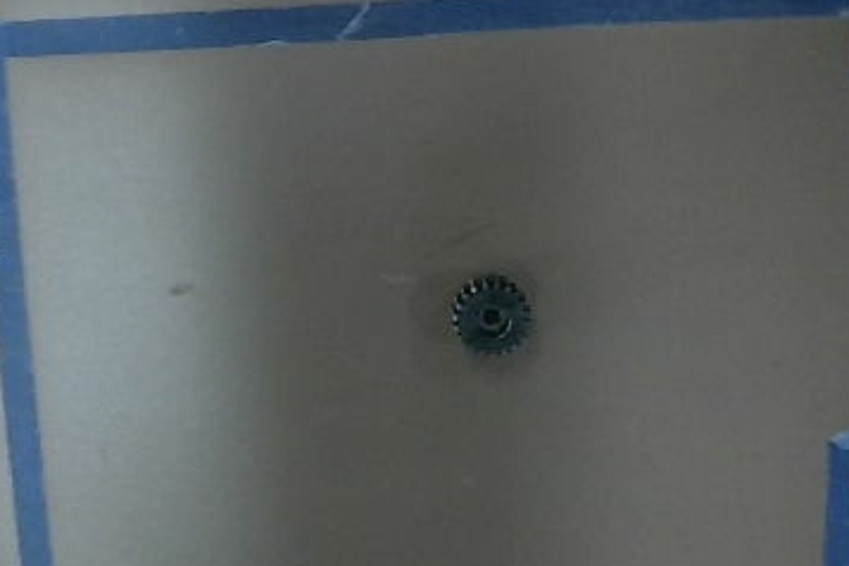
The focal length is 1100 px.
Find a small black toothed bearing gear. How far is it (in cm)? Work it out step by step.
Location: (488, 315)
Endpoints: (492, 274), (492, 353)
Span in pixels = 353 - 274 = 79 px
Real span ≈ 2.3 cm
Distance = focal length * real span / span in pixels = 1100 * 2.3 / 79 = 32.0 cm
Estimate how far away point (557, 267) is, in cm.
31.2
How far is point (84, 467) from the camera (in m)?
0.33
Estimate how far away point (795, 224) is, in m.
0.31
